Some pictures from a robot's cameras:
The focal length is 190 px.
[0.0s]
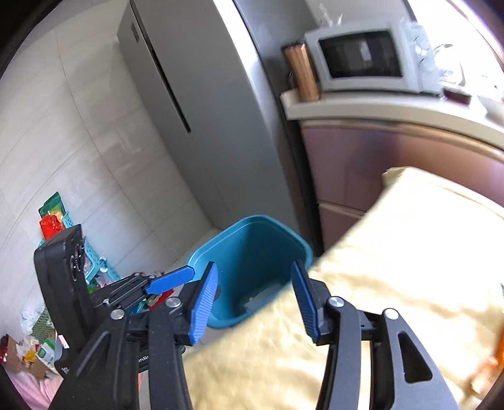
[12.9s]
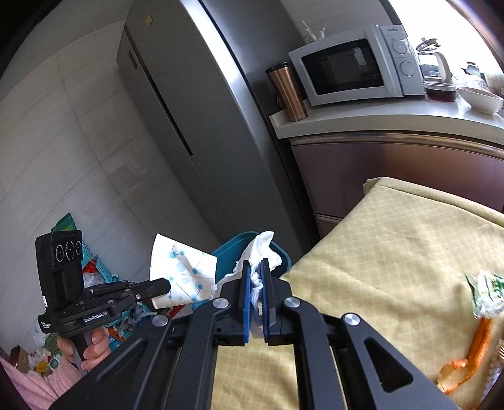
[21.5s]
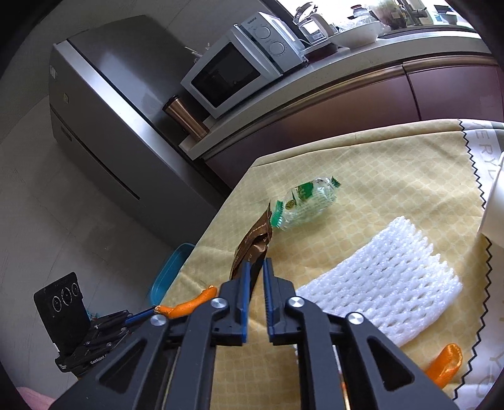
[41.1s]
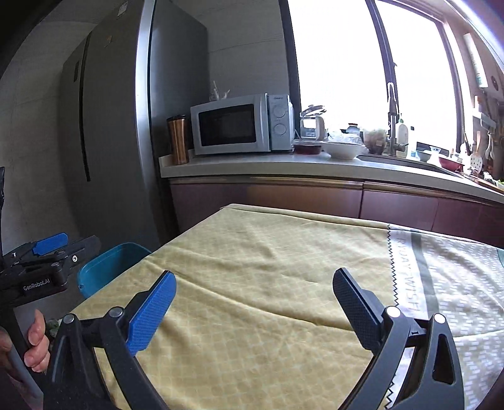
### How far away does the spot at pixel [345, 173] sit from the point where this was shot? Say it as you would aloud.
Fifty-four centimetres

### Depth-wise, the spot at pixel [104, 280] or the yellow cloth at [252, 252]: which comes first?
The yellow cloth at [252, 252]

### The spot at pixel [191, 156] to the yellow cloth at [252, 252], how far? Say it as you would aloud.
Seventy-one centimetres

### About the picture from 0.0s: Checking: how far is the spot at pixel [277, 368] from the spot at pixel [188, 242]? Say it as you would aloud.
One hundred forty-eight centimetres

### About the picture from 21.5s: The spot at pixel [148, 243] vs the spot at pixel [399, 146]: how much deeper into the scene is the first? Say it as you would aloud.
One hundred twenty-three centimetres

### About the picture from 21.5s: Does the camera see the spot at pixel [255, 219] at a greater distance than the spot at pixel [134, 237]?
No

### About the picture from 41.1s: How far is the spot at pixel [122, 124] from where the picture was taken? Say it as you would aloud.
Fifty-six centimetres

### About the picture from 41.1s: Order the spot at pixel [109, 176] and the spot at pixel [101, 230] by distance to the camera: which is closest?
The spot at pixel [109, 176]

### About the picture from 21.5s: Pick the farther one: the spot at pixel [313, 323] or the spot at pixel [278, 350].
The spot at pixel [278, 350]

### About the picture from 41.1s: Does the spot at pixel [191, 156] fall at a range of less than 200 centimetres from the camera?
Yes

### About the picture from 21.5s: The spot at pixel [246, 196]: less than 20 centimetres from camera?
No

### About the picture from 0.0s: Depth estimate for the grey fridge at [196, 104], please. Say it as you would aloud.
Sixty-six centimetres

